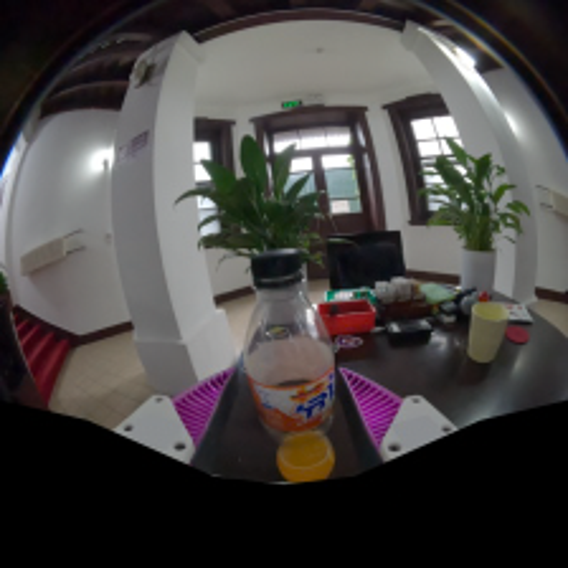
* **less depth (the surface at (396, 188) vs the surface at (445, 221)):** the surface at (445, 221)
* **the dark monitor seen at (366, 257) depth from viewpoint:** 103.0 cm
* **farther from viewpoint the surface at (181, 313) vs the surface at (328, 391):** the surface at (181, 313)
